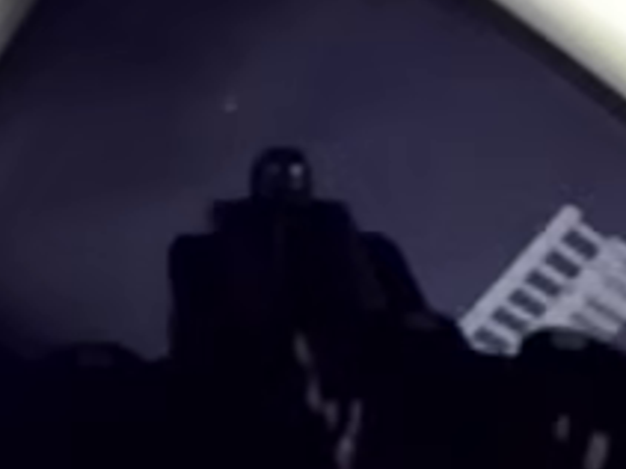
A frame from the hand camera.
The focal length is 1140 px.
### Can you measure the point at column 321, row 81 to the dark tray at column 161, row 43? Roughly is fine.
~3 centimetres

### Compute the depth of the point at column 532, row 135 in camera coordinates. Roughly is fine.
~23 centimetres

### Can you tell if the dark tray at column 161, row 43 is more than 9.5 centimetres away from the camera? (yes/no)
Yes

### Between the point at column 87, row 292 and the point at column 600, row 167, how far is it? Roughly is fine.
~11 centimetres

### Estimate the camera's range to the point at column 16, row 188. Roughly is fine.
~22 centimetres

### Let me know the depth of the point at column 321, row 81. Roughly is fine.
~22 centimetres

